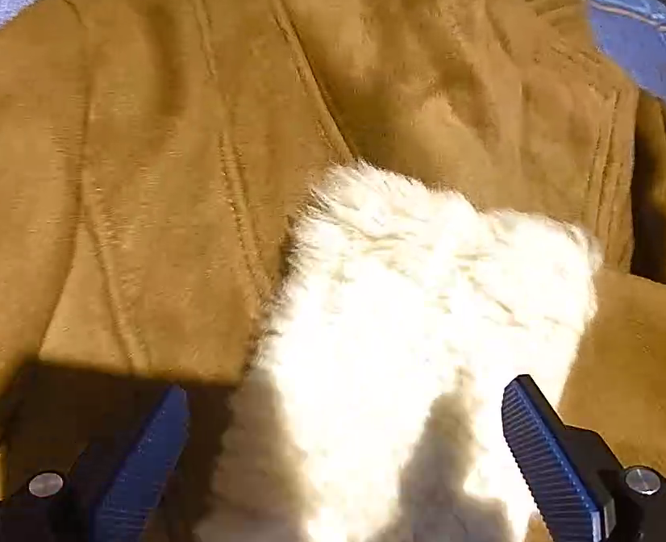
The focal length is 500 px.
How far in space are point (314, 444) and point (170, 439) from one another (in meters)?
0.059

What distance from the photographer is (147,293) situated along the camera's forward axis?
168 mm

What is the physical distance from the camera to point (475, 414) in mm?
145

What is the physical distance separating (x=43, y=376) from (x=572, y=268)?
189 millimetres

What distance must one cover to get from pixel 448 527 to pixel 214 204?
14.3cm

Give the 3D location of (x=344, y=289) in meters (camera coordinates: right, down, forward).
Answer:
(0.004, 0.006, 0.155)

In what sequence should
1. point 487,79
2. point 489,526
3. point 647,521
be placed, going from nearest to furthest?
point 647,521
point 489,526
point 487,79

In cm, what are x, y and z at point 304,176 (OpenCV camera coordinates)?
(-1.2, -3.9, 19.8)

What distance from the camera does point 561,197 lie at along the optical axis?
23.1 centimetres

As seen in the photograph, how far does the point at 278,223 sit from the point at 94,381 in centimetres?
9.2

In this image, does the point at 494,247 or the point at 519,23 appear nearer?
the point at 494,247

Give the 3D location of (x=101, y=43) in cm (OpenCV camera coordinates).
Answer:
(-9.9, -9.5, 17.6)

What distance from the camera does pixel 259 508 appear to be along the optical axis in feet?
0.482

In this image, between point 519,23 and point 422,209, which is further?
point 519,23

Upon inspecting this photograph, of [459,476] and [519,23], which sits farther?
[519,23]

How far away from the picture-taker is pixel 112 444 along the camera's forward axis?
0.082 m

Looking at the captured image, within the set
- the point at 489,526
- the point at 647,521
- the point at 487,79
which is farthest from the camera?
the point at 487,79

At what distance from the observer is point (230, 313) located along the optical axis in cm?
17.7

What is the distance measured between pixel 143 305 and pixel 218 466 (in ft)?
0.205

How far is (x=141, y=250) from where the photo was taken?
17.1 centimetres

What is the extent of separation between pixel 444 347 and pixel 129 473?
0.335 ft

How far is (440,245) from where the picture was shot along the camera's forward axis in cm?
15.6

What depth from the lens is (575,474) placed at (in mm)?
76
